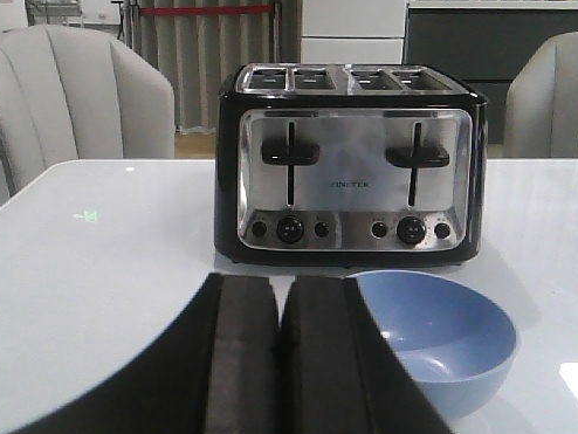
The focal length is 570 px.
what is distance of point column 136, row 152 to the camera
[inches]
64 inches

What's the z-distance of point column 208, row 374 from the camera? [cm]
8 centimetres

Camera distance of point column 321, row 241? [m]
0.55 metres

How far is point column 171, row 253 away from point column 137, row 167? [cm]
32 centimetres

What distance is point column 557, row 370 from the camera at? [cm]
44 centimetres

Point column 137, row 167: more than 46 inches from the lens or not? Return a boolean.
false

